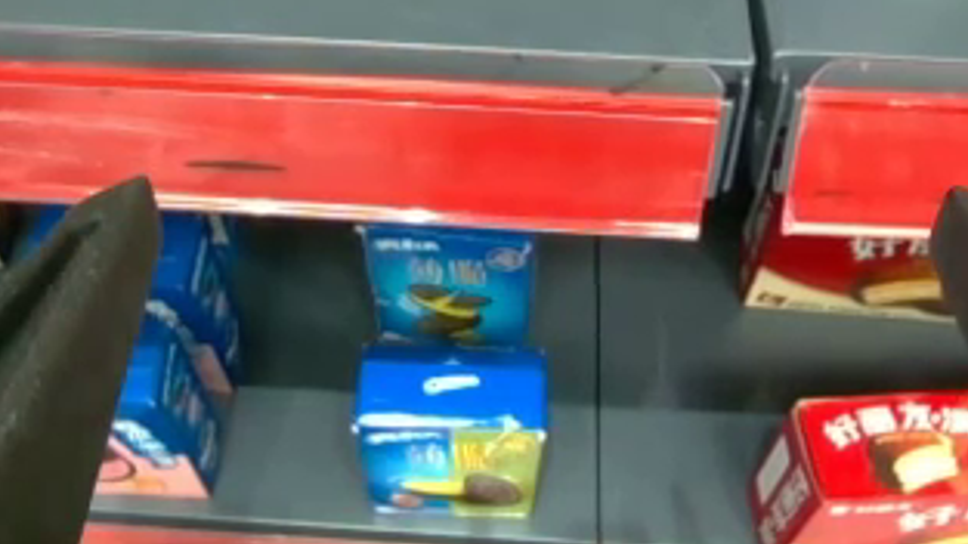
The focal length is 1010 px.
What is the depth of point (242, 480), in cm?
60.3
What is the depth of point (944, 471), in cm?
50.6
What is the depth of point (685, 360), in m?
0.65
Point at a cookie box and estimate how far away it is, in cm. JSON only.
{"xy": [446, 403], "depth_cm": 51.7}
